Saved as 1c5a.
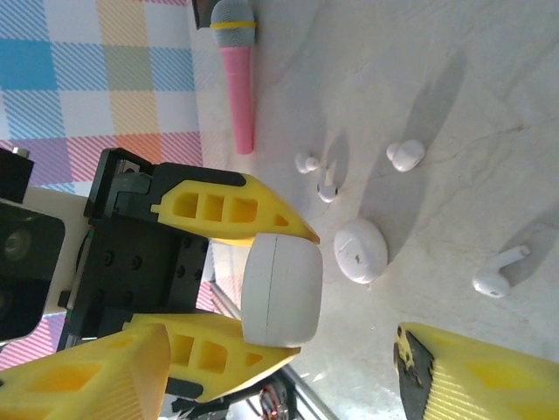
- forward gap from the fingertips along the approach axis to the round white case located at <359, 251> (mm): 143
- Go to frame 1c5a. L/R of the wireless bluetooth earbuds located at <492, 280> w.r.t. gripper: right
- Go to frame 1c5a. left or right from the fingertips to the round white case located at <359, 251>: right
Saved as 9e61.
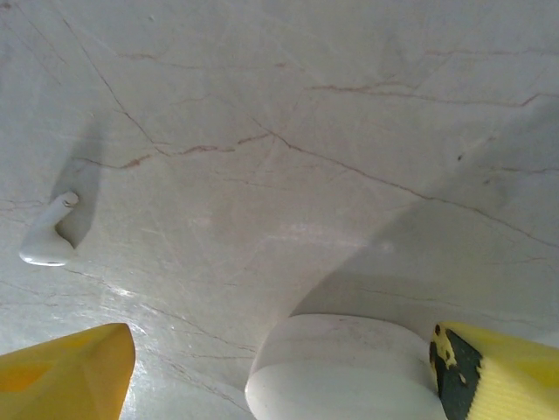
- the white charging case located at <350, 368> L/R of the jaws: right
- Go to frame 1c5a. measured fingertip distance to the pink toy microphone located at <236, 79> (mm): 374
